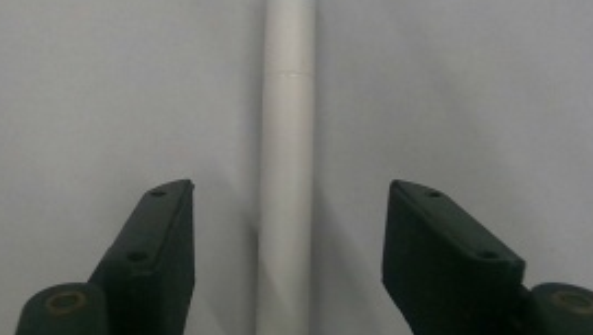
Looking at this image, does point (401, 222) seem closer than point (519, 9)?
Yes

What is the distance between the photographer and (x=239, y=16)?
0.431ft

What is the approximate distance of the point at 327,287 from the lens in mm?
124

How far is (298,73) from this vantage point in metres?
0.119

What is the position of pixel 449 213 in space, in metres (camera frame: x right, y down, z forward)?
(0.026, 0.008, 0.086)

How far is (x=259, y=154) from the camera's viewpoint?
127 millimetres

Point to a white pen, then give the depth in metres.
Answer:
(285, 209), 0.114 metres

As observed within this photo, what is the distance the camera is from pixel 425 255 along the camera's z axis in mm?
84

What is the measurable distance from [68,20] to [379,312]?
0.114 meters

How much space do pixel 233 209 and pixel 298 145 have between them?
0.024 metres

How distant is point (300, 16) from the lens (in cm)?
12.1

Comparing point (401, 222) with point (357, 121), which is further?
point (357, 121)

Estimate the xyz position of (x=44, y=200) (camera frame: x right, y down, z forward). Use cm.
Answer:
(-6.5, 0.8, 11.6)

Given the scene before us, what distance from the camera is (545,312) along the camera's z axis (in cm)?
6.7

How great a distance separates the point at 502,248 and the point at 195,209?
0.074m

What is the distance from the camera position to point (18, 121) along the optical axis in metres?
0.118

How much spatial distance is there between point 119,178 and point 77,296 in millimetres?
63

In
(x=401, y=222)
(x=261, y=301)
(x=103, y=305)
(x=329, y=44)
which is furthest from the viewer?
(x=329, y=44)
